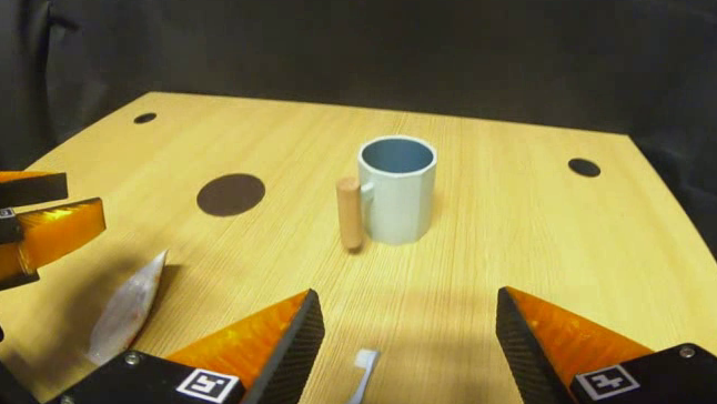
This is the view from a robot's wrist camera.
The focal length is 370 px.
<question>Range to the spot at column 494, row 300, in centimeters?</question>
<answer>28.5 centimeters, roughly.</answer>
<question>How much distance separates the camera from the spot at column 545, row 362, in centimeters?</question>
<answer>About 8.7 centimeters.</answer>
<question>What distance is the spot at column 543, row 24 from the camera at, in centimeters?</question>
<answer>About 43.6 centimeters.</answer>
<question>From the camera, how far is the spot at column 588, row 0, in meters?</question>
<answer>Estimated at 0.374 meters.</answer>
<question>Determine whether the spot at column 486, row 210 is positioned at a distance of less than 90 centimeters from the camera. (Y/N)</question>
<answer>Y</answer>
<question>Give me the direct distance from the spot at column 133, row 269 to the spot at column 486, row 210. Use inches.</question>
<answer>Best guess: 15.6 inches.</answer>
